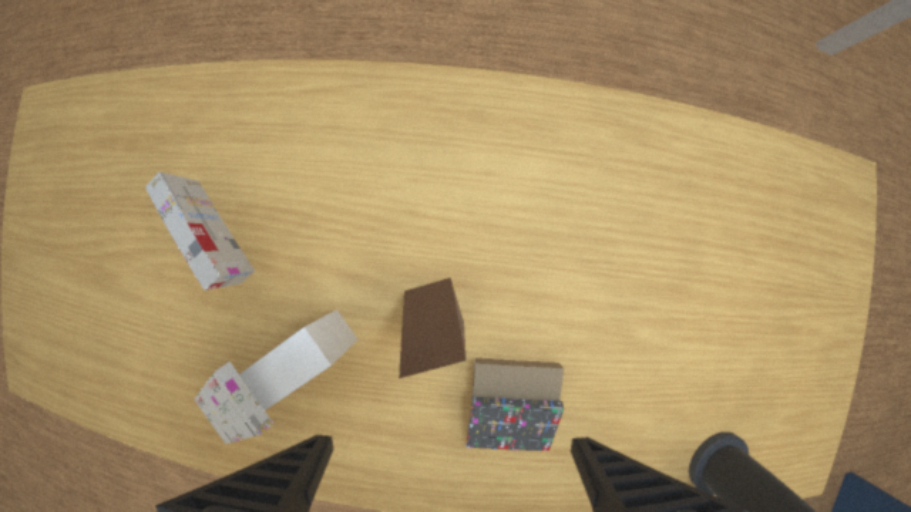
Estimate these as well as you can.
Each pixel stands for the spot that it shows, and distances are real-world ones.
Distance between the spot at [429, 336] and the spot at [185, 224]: 277 millimetres
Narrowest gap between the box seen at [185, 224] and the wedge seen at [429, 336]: 180 millimetres
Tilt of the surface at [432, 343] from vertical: 18 degrees
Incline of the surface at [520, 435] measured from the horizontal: 28 degrees
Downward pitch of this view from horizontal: 88 degrees
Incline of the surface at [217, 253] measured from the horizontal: 90 degrees
